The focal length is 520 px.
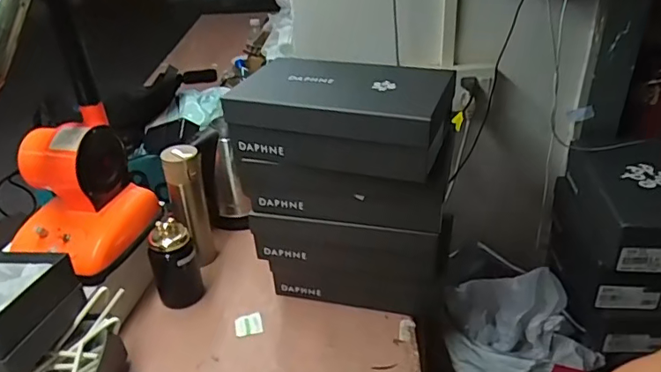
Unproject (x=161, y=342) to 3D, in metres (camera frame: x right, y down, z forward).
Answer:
(-0.270, 0.251, 0.830)

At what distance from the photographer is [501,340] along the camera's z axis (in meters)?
0.929

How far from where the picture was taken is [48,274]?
28.17 inches

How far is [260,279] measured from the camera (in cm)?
98.2

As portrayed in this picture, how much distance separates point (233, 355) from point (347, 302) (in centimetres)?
20.9

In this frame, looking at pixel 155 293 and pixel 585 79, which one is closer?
pixel 155 293

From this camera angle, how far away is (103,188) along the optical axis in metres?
0.854

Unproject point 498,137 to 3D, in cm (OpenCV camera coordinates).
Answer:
(34.2, -10.0, 105.5)

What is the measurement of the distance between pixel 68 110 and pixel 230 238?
431mm

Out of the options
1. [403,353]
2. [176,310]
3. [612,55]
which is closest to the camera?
[403,353]

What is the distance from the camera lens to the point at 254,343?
83.8 centimetres

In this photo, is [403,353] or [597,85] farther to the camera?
[597,85]

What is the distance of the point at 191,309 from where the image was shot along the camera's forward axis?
904 millimetres

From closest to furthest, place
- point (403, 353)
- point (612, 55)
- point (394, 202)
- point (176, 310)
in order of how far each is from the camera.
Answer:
1. point (394, 202)
2. point (403, 353)
3. point (176, 310)
4. point (612, 55)

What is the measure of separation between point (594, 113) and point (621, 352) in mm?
461

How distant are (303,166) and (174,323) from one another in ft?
1.196

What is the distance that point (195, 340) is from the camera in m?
0.842

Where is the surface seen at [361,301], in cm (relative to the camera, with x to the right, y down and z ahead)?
(5.3, 19.6, 88.1)

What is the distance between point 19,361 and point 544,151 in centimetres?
101.1

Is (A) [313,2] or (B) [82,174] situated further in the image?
(A) [313,2]

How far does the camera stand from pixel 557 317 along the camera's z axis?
90.2 cm

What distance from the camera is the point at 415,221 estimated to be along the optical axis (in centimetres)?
74.3

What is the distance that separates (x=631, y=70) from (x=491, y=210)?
39.3 cm
